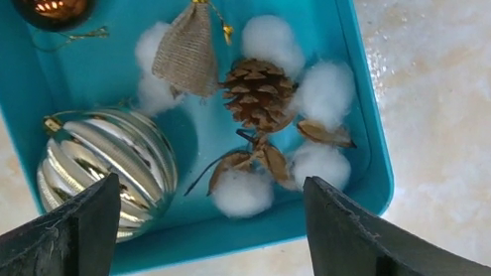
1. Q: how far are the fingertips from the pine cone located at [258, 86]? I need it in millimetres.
88 mm.
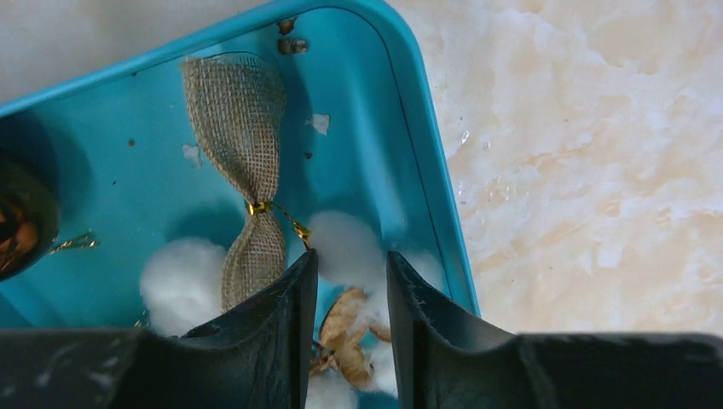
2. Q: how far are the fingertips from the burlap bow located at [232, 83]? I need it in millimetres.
78 mm.
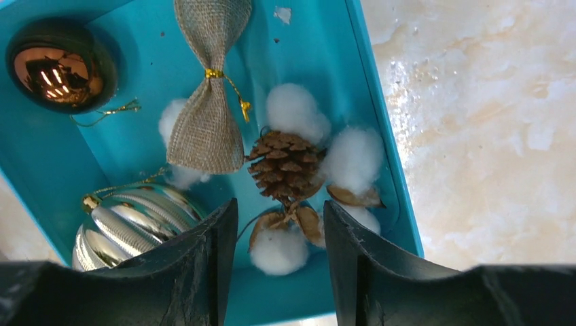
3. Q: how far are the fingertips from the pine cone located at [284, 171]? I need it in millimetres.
18 mm.
